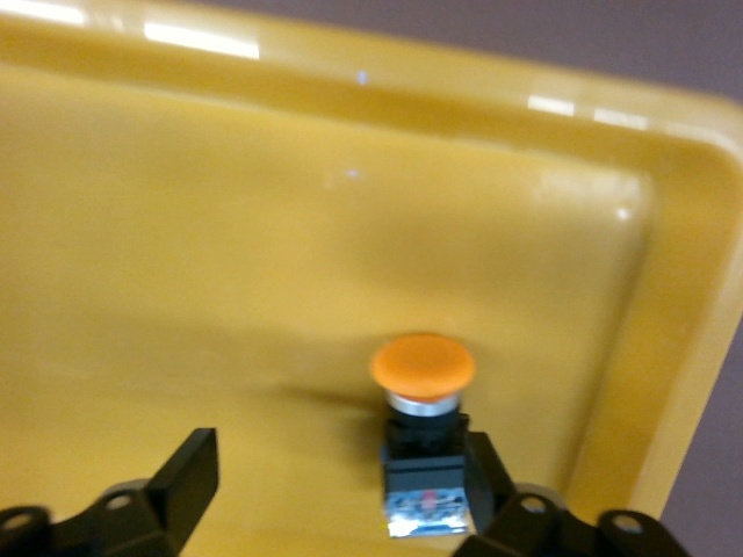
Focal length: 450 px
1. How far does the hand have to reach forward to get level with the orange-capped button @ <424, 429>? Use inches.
0.3 inches
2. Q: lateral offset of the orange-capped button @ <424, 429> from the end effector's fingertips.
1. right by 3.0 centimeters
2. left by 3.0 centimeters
1. right by 3.0 centimeters
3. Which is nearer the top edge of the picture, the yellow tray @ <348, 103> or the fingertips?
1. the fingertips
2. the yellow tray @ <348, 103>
2. the yellow tray @ <348, 103>
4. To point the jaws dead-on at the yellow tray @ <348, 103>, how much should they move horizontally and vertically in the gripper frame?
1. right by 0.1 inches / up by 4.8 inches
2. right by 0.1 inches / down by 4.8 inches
1. right by 0.1 inches / up by 4.8 inches
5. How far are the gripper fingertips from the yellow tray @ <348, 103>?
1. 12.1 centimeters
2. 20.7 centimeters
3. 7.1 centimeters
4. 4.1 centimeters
1. 12.1 centimeters
